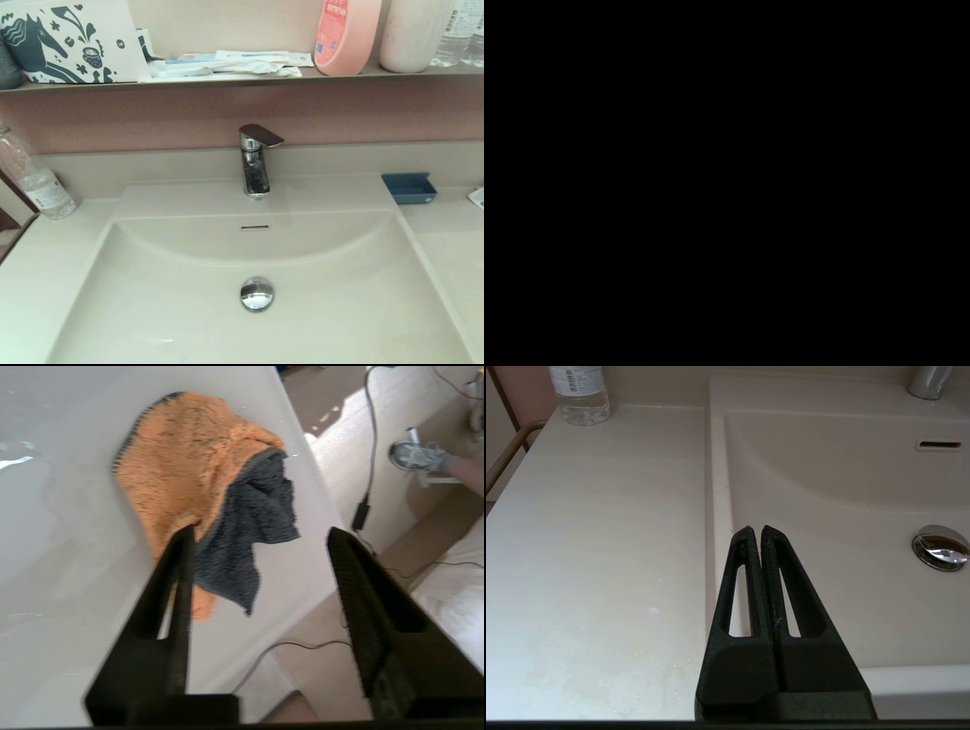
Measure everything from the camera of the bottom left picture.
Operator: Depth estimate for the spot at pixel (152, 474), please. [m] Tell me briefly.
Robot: From where the picture was taken, the spot at pixel (152, 474) is about 0.212 m away.
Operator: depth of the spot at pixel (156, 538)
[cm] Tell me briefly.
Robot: In this image, the depth of the spot at pixel (156, 538) is roughly 22.3 cm.
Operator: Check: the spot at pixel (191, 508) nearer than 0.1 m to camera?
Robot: no
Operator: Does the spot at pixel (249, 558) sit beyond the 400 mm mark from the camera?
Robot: no
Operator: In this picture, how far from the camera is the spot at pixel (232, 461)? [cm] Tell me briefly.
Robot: The distance from the camera to the spot at pixel (232, 461) is 20.5 cm.
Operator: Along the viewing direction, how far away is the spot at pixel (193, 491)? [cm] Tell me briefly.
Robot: The camera sees the spot at pixel (193, 491) at a depth of 21.0 cm.
